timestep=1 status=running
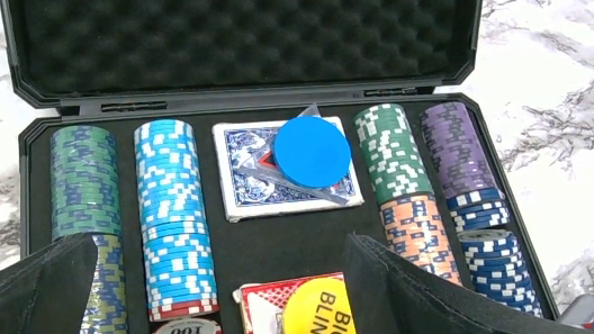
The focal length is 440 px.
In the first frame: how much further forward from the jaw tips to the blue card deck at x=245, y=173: 10.6 cm.
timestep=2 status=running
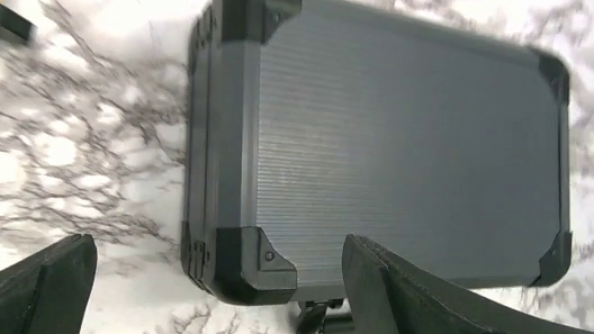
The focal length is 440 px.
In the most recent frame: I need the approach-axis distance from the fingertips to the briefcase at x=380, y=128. 14.9 cm.
